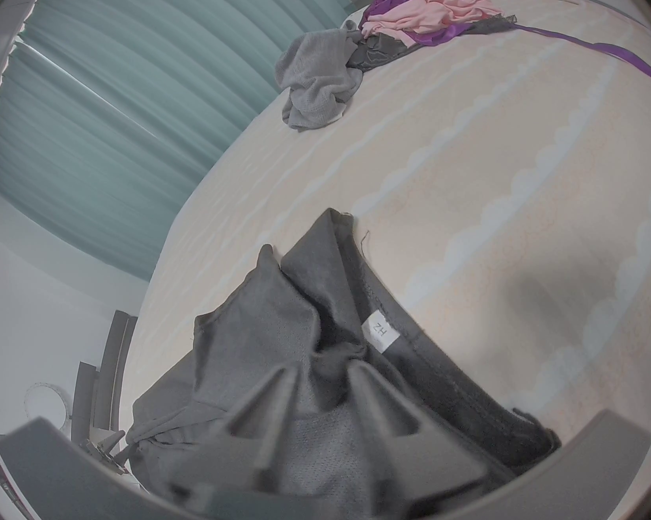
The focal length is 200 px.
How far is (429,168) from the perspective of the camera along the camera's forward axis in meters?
0.131

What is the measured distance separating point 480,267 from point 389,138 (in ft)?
0.478

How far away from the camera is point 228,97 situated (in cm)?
105.6

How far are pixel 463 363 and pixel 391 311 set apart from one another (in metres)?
0.043

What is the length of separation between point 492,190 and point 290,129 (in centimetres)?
39.9

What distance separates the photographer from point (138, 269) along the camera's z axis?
1884mm

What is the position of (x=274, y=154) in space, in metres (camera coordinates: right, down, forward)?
(-0.096, -0.201, 0.355)

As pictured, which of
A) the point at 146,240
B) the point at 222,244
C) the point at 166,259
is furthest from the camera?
the point at 146,240

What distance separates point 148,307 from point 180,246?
1.003 feet

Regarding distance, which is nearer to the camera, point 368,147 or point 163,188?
point 368,147

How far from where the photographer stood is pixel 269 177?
31.2 centimetres

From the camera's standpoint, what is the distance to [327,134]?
252 millimetres

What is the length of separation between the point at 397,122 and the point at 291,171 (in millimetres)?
149

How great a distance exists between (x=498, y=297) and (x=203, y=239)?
1.592 ft

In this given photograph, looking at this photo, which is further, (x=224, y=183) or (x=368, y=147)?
(x=224, y=183)

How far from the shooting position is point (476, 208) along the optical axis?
0.329 ft

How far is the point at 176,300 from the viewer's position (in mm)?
369

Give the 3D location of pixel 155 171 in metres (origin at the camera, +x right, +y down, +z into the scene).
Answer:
(-1.354, -0.711, 1.241)

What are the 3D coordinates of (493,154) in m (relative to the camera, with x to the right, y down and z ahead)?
(0.111, -0.069, 0.103)

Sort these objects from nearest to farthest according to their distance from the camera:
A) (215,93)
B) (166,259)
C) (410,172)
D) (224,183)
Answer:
(410,172) → (224,183) → (166,259) → (215,93)

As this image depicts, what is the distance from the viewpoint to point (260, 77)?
3.365 ft

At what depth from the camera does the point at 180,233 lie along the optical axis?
27.79 inches

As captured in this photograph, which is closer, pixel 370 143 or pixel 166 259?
pixel 370 143
